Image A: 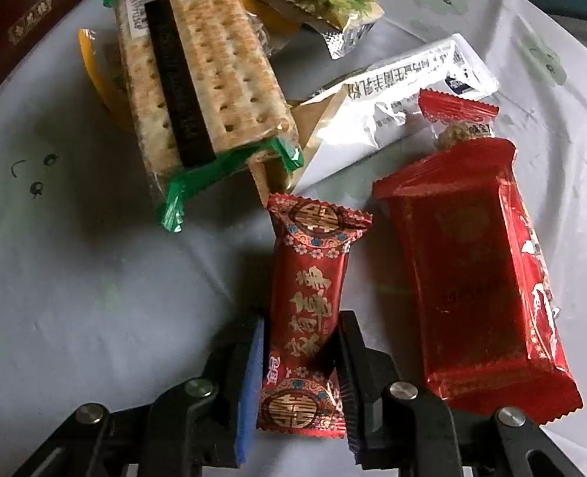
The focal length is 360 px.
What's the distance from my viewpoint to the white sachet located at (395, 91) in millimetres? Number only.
154

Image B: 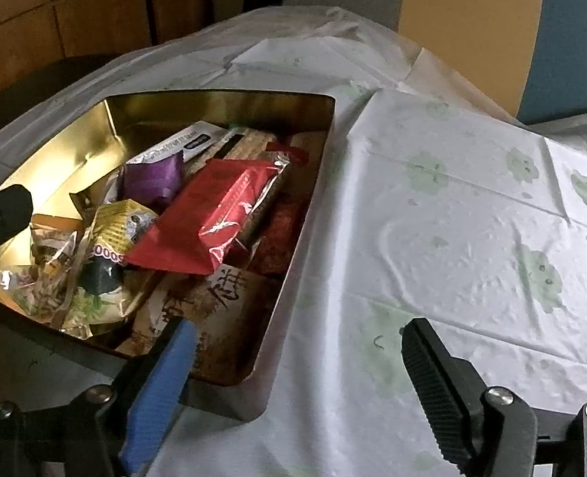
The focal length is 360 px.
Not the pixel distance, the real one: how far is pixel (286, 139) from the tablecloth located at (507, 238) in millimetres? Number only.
221

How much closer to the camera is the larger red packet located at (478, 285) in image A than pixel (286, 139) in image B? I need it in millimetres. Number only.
219

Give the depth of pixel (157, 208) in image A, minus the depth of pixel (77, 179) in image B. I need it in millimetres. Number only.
-225

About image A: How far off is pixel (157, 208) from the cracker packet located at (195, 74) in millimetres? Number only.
45

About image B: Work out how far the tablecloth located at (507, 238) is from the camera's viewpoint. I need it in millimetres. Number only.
273

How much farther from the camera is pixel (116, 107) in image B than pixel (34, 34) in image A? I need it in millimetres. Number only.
228

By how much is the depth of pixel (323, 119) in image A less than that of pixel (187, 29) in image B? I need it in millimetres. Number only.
1135

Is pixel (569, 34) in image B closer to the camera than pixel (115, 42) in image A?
no

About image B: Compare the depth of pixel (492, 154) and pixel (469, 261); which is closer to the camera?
pixel (469, 261)

